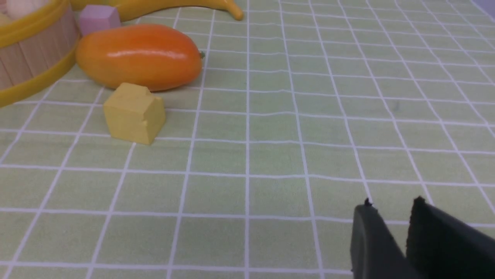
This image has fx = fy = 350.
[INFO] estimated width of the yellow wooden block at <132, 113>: 0.052 metres
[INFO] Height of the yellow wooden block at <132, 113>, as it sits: 0.034 metres
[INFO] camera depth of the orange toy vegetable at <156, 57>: 0.319 metres
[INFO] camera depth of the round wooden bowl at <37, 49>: 0.322 metres
